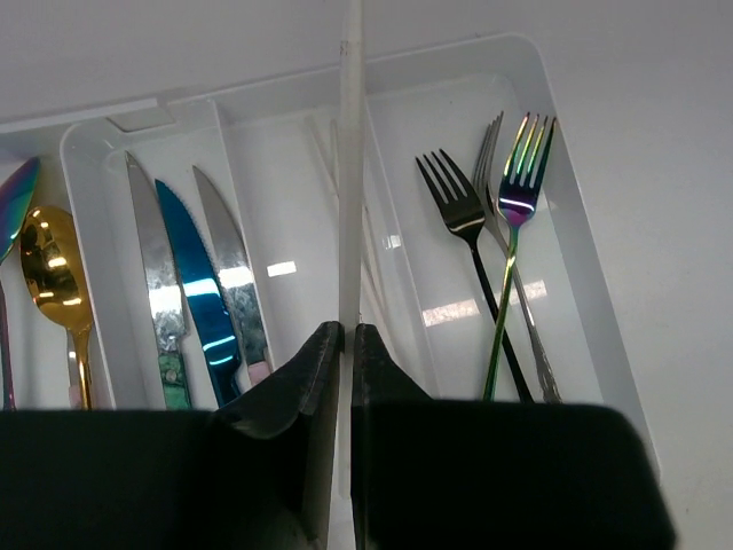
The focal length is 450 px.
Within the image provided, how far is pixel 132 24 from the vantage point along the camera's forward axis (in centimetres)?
27.0

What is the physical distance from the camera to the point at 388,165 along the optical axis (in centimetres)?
26.9

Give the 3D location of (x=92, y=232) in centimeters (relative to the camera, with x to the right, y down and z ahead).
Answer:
(-14.3, -2.6, 23.4)

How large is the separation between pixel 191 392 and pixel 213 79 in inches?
7.34

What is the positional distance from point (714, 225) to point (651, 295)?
63mm

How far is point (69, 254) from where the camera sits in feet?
0.753

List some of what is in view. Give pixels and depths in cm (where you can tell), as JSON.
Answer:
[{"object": "stick", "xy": [354, 173]}, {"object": "tray", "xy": [580, 246], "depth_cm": 25.2}]

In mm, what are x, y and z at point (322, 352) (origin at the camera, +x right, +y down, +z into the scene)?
(-10, 18, 114)

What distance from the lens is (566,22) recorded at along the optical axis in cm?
28.7

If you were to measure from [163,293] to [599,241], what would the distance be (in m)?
0.264

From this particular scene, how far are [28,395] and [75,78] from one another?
0.612ft

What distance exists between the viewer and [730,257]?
0.920 feet

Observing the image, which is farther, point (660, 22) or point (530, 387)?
point (660, 22)

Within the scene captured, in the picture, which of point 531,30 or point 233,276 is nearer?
point 233,276

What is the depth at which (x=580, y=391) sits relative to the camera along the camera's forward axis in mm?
265

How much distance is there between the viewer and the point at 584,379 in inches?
10.47

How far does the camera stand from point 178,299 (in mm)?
253

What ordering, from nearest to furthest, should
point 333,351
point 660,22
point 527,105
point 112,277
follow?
point 333,351 → point 112,277 → point 527,105 → point 660,22
